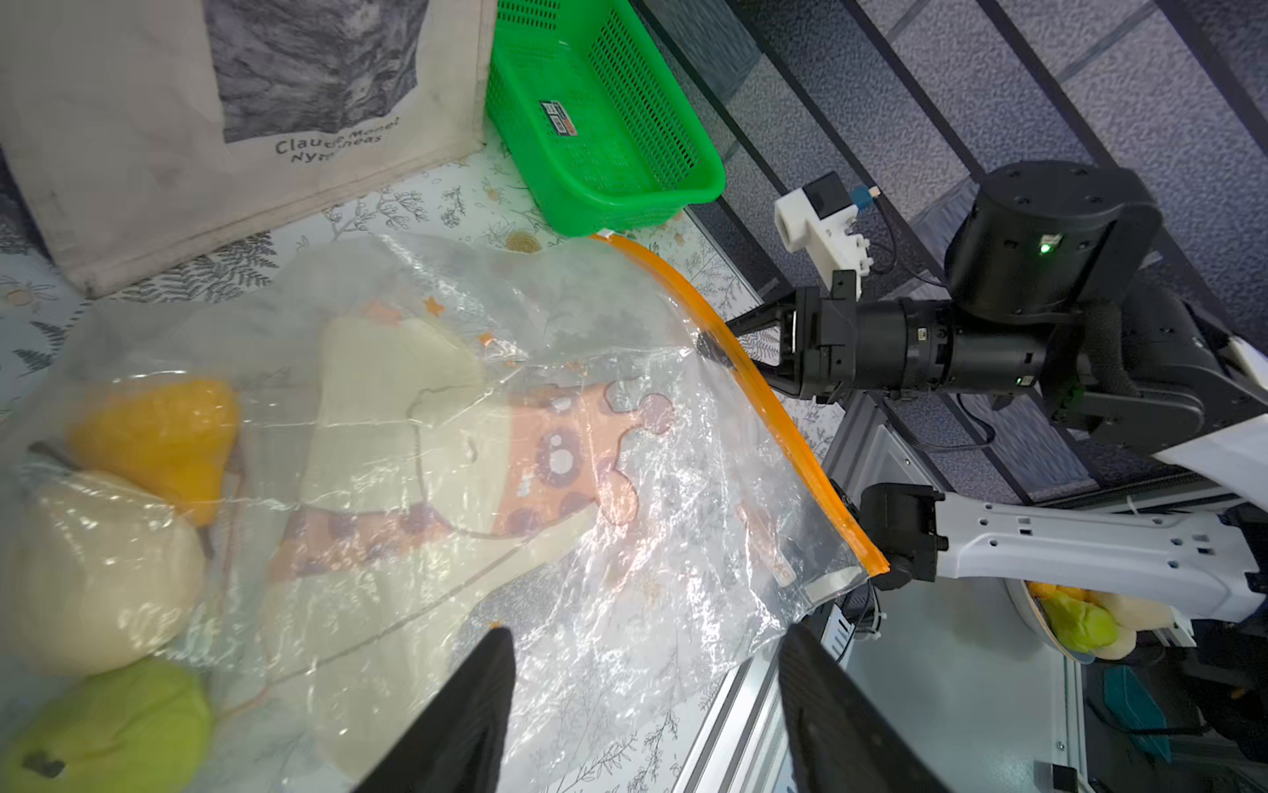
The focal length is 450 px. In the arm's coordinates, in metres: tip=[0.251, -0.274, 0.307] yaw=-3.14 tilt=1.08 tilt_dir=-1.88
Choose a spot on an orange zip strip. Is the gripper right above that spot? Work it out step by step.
Orange zip strip: pixel (755, 381)
Spot straight below the gripper: (437, 664)
Error right in the picture ≈ 0.139 m
Error up in the picture ≈ 0.153 m
Picture right, in the arm's axes = (cos(yaw), sin(yaw)) = (cos(-3.14), sin(-3.14)) = (-1.000, -0.002)
Picture up, in the arm's axes = (-sin(yaw), cos(yaw)) = (0.002, -1.000)
Move = error right × picture right + error up × picture up = 0.139 × (-1.000, -0.002) + 0.153 × (0.002, -1.000) = (-0.139, -0.153) m
Target = tip + move = (0.251, -0.274) + (-0.139, -0.153) = (0.112, -0.427) m
Length of the move = √((-0.139)² + (-0.153)²) = 0.207 m
Lined up (within 0.02 m)? 0.207 ≥ 0.02, so no
